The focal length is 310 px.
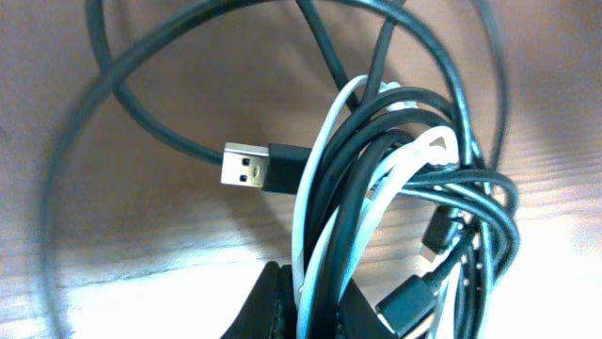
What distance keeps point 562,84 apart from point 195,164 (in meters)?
0.283

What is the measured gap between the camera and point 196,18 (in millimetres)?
129

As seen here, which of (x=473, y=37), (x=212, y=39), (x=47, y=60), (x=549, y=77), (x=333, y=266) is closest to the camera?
(x=333, y=266)

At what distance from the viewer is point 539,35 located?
0.739 feet

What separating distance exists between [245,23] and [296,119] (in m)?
0.049

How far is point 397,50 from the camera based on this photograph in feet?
0.567

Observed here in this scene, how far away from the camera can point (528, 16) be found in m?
0.219

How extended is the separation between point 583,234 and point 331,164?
0.974 feet

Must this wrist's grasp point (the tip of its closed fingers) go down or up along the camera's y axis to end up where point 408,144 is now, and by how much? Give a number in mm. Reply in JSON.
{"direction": "up", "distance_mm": 42}

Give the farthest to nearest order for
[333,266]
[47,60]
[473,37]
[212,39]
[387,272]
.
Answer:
[473,37], [387,272], [212,39], [47,60], [333,266]

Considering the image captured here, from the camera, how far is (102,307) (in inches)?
4.72

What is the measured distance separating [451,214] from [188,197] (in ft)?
0.356

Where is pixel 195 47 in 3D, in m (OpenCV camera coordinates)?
(-0.046, -0.052, 0.129)

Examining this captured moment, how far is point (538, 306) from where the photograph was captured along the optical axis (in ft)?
0.791

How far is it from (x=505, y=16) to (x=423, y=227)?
0.157 metres

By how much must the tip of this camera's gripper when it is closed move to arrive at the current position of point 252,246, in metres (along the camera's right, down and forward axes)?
(-0.023, 0.002, 0.049)

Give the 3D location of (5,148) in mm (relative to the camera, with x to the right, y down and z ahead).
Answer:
(-104, -8, 106)

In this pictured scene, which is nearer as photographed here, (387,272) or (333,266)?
(333,266)

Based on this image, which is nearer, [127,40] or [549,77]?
[127,40]

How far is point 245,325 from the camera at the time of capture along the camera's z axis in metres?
0.060

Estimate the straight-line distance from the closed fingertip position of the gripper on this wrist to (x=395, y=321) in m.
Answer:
0.038

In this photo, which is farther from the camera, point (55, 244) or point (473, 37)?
point (473, 37)

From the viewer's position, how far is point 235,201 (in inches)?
5.49

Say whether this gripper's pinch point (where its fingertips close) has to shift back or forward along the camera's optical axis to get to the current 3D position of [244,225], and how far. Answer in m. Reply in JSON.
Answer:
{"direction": "forward", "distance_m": 0.046}

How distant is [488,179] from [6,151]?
17.5 cm

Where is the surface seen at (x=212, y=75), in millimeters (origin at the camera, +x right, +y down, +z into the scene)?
(-40, -41, 133)

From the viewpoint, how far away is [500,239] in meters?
0.125
